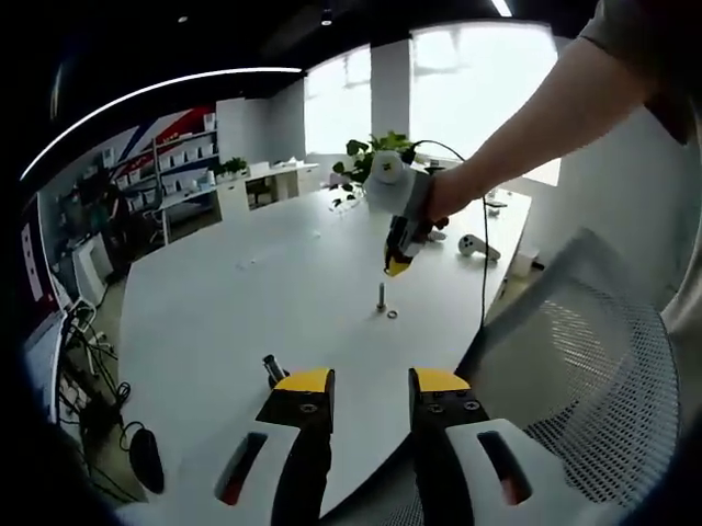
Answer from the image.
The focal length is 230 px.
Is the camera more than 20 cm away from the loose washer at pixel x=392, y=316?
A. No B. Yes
B
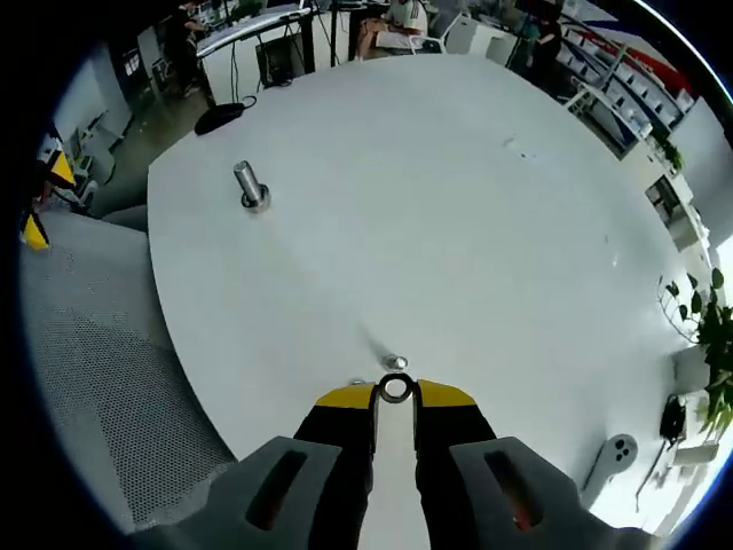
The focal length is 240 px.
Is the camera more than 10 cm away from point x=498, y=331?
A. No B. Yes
B
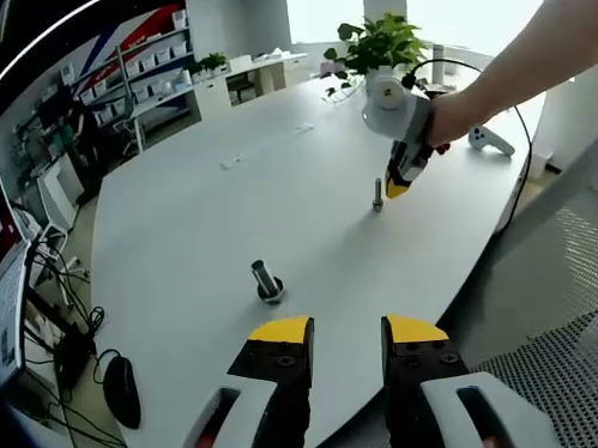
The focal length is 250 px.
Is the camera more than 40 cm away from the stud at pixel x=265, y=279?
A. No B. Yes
A
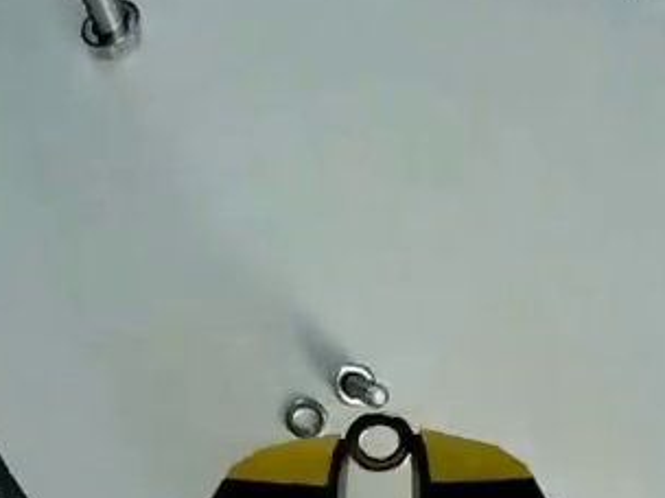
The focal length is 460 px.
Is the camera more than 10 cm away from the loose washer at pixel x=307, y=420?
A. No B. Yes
B
